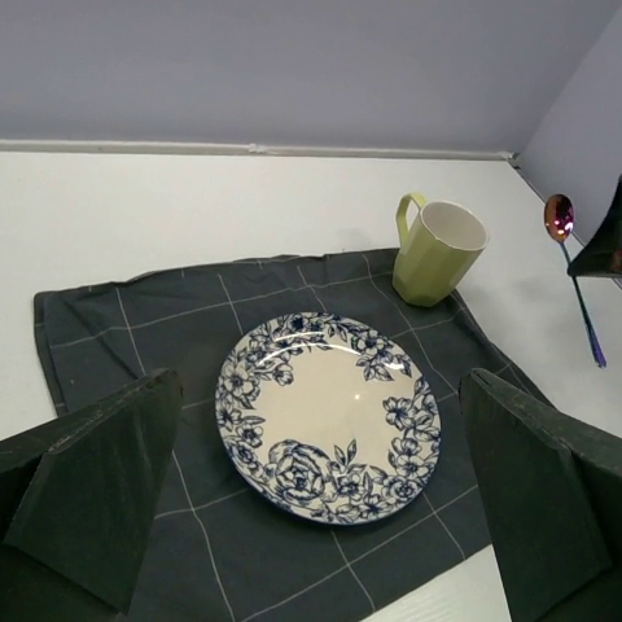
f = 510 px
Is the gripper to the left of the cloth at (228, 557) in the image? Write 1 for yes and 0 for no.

0

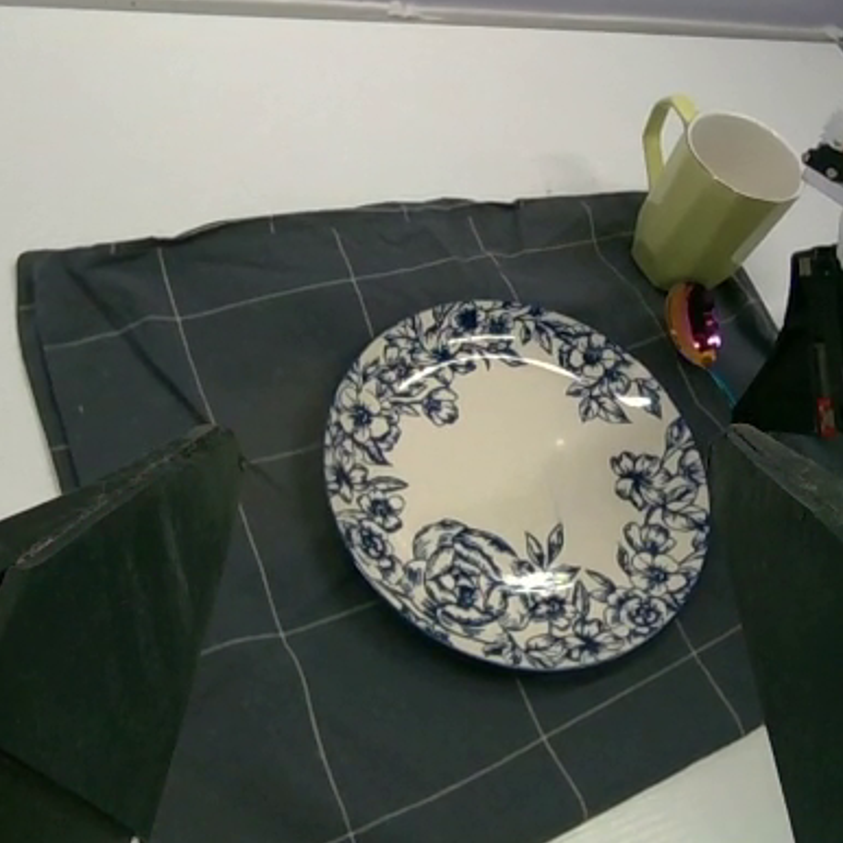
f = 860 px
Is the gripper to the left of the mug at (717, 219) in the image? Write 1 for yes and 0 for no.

1

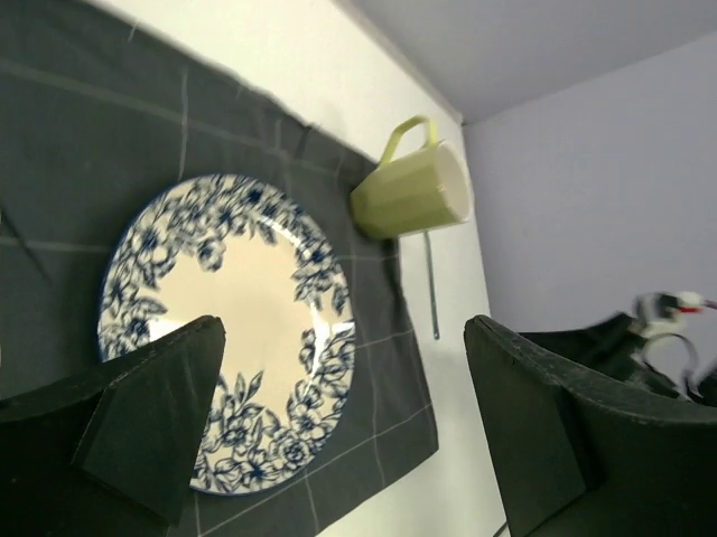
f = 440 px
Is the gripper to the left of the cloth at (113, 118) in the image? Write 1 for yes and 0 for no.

0

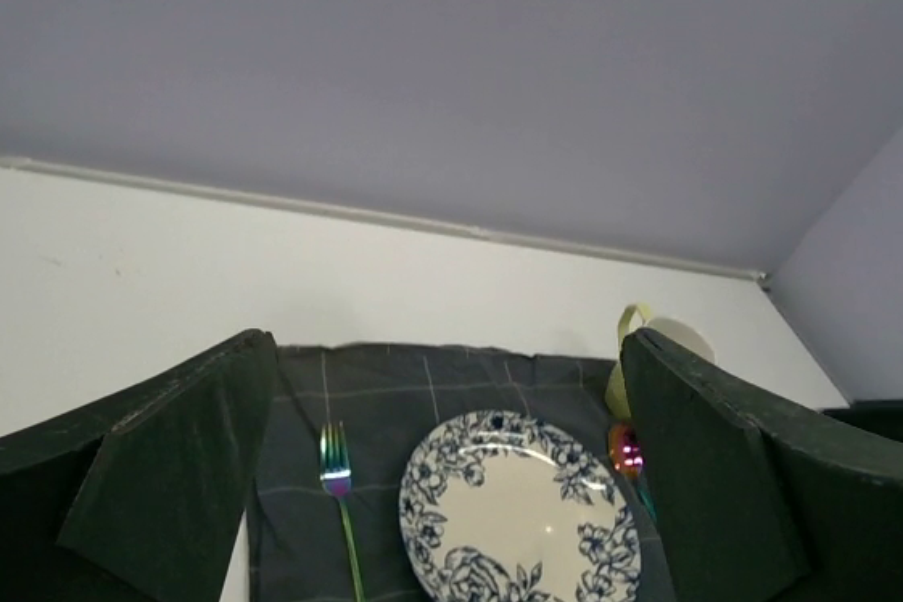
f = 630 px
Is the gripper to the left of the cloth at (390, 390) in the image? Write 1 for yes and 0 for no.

0

